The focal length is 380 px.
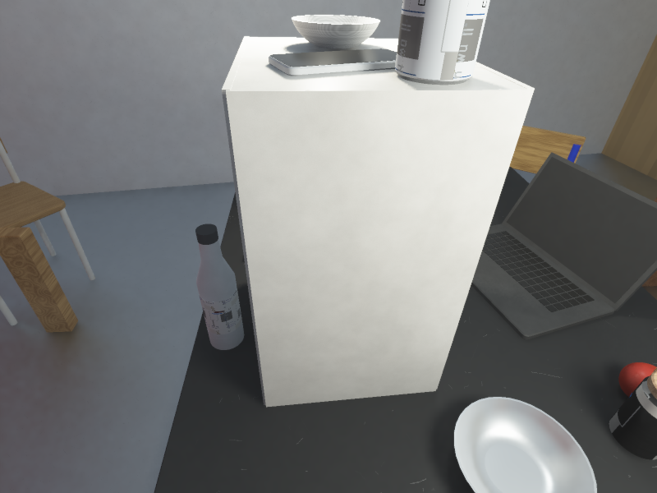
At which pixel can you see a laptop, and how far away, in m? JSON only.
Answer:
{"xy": [567, 251], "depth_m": 0.843}

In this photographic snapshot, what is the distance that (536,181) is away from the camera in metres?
0.93

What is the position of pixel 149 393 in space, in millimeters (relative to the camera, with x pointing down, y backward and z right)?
(579, -1494, -705)

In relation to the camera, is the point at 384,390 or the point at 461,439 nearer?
the point at 461,439

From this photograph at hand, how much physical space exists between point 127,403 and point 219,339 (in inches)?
43.22

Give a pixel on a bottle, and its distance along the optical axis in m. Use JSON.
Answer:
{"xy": [218, 292], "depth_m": 0.583}

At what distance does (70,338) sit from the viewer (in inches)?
67.20

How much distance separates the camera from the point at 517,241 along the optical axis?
0.93 meters

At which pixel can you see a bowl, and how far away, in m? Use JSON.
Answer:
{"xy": [335, 32], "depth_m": 0.456}

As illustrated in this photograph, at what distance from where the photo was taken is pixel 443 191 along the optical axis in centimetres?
39.0

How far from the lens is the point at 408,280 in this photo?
0.46 metres

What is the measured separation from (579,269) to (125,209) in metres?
2.65

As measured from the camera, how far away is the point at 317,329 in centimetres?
48.8

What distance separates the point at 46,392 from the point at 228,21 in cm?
221.4

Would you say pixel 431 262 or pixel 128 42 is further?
pixel 128 42

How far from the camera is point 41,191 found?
185.3 cm

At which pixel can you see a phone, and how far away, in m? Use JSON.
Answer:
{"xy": [333, 62], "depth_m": 0.377}

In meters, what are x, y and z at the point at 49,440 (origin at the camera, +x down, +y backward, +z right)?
(0.682, -1.340, -0.983)

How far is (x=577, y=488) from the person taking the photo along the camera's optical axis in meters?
0.47

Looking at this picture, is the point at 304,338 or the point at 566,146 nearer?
the point at 304,338

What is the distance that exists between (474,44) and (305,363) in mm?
421
